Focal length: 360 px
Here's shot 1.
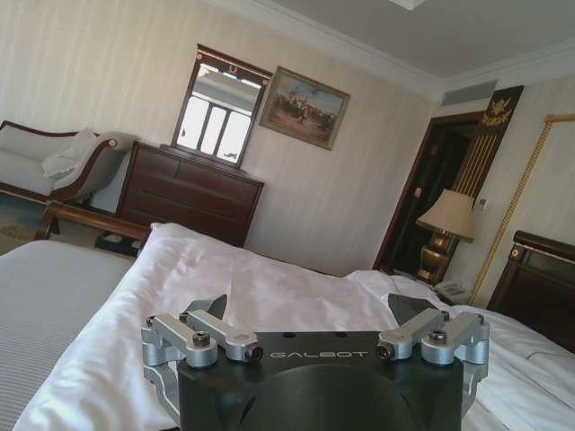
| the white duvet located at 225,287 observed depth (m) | 1.19 |
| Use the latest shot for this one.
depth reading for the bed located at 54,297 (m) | 1.13 |
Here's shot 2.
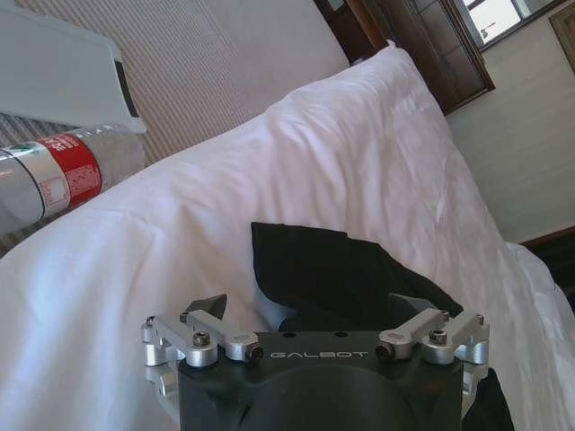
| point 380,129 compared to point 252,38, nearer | point 380,129 |
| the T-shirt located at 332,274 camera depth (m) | 0.32 |
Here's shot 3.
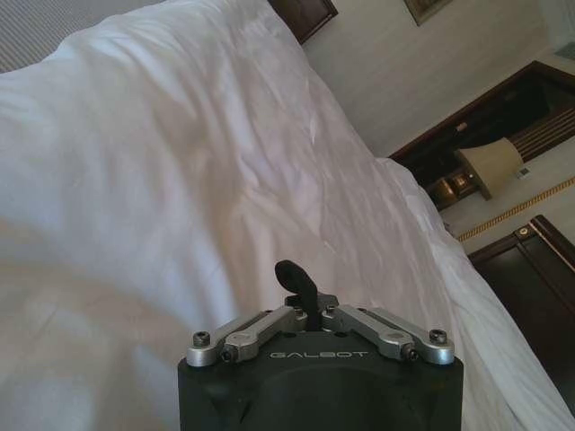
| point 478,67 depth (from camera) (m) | 3.34 |
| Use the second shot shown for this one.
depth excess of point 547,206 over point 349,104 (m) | 2.62 |
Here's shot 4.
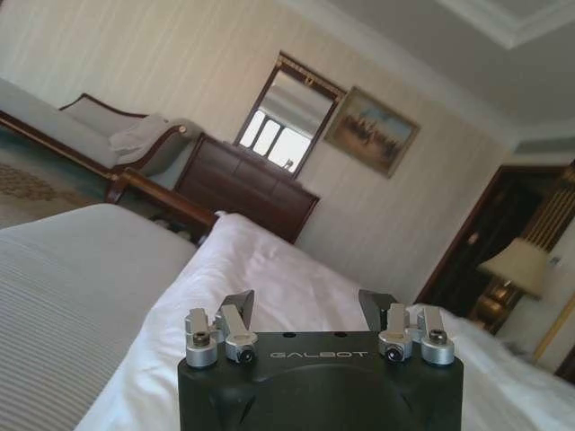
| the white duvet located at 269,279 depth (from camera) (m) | 1.01 |
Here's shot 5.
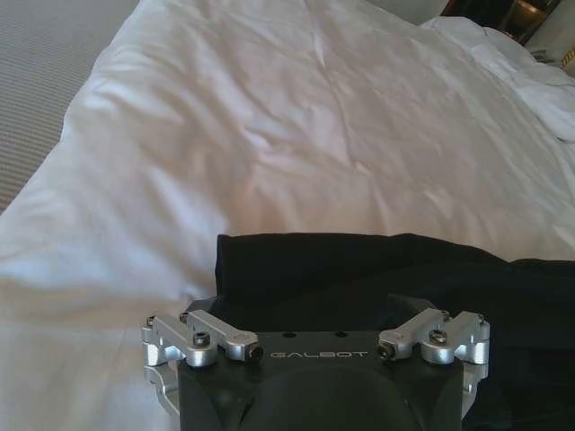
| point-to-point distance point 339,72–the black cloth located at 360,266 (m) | 0.46 |
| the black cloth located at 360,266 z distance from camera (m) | 0.28 |
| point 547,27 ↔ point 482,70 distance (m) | 1.64 |
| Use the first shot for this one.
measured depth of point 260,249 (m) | 3.83 |
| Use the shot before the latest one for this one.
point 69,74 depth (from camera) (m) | 3.26 |
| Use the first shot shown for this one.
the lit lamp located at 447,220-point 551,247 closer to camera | point 551,247 |
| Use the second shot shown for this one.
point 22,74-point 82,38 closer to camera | point 22,74 |
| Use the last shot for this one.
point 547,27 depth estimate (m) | 2.24 |
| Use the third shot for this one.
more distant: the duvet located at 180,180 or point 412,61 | point 412,61 |
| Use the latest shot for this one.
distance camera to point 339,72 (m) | 0.62 |
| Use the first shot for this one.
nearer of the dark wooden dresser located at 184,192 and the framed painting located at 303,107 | dark wooden dresser |
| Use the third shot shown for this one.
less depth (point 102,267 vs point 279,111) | point 102,267 |
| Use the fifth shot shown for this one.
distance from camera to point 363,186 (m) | 0.38 |
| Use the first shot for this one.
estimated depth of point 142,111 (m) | 3.37 |
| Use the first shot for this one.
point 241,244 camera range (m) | 3.32 |
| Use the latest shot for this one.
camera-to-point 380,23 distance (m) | 1.06 |
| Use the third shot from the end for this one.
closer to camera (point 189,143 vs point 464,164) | point 189,143 |
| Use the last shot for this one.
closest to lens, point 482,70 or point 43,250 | point 43,250 |
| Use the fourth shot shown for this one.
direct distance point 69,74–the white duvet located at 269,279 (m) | 3.37 |
